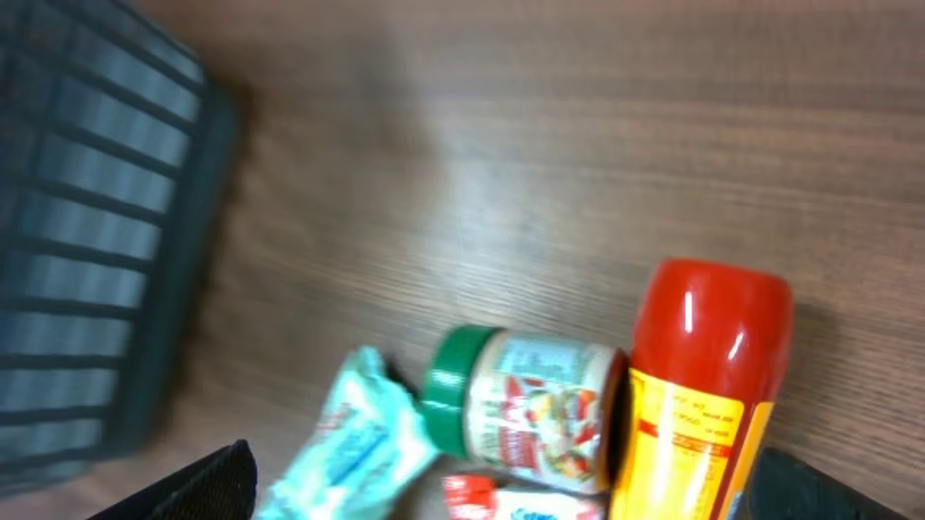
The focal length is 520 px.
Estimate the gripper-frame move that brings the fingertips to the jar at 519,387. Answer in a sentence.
Measured from the fingertips in the tool frame, the jar at 519,387 lies 0.6cm to the right, 5.9cm down and 10.7cm forward.
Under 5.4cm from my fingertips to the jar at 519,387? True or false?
False
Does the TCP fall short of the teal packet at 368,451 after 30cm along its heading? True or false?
False
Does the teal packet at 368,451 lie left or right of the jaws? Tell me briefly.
My answer: left.
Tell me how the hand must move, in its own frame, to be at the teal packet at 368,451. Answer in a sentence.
Move 7.6cm to the left, 13.3cm down and 14.9cm forward.
